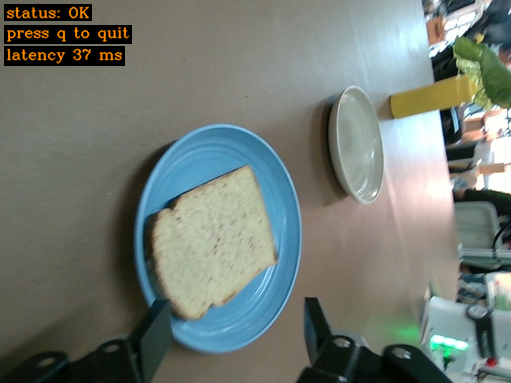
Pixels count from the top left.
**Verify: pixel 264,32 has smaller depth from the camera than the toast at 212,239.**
No

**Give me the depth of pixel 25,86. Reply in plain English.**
From the viewpoint of this photo, pixel 25,86 is 18.9 cm away.

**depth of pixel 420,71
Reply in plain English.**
The distance between the lens and pixel 420,71 is 107.0 cm.

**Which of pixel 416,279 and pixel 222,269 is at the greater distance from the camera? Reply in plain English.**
Between pixel 416,279 and pixel 222,269, the one lying at greater depth is pixel 416,279.

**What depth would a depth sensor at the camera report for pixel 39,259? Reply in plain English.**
The distance between the camera and pixel 39,259 comes out to 18.7 cm.

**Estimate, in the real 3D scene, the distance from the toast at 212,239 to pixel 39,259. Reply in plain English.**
The segment joining the toast at 212,239 and pixel 39,259 has a length of 12.3 cm.

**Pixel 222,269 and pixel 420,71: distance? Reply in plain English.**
The vector from pixel 222,269 to pixel 420,71 has a length of 111.6 cm.

